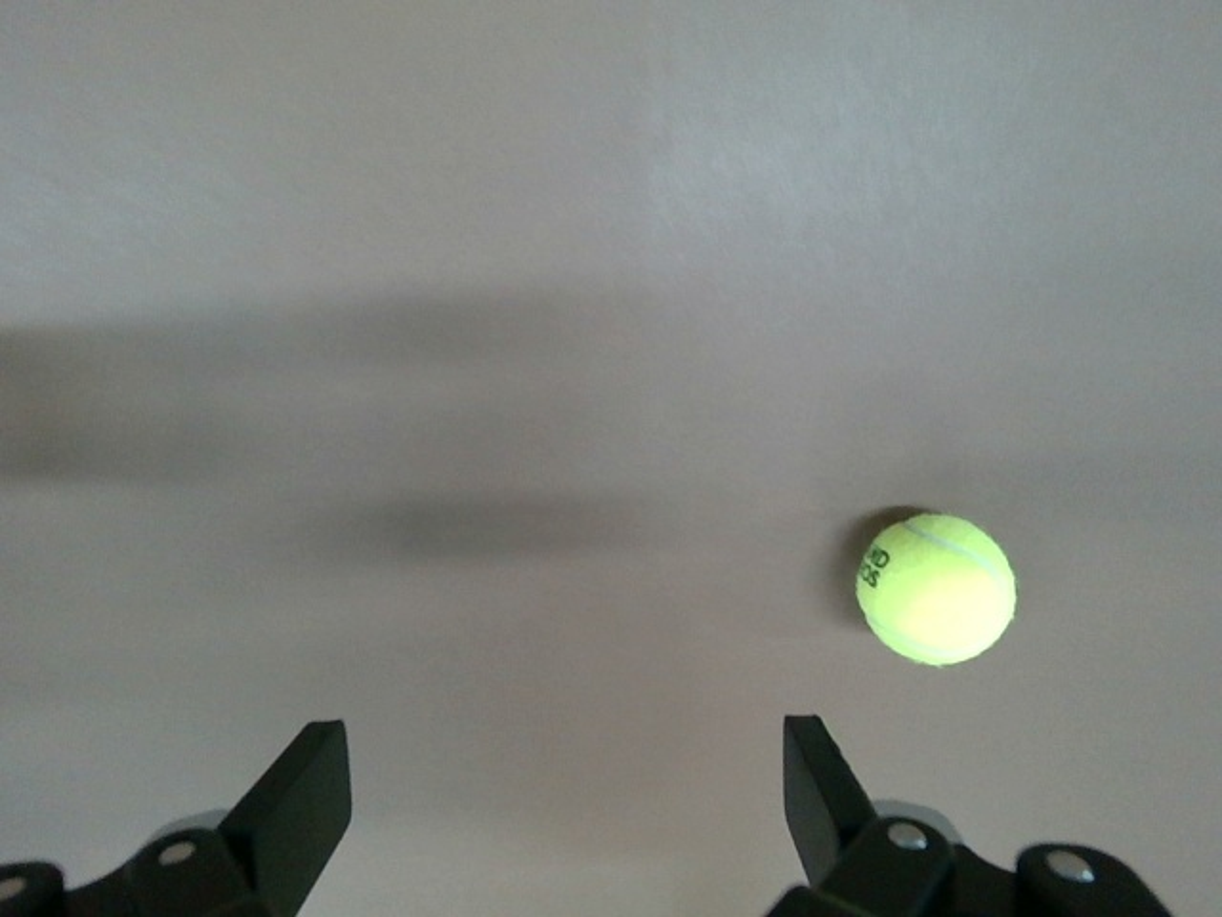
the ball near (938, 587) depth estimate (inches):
12.7
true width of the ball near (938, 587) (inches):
2.7
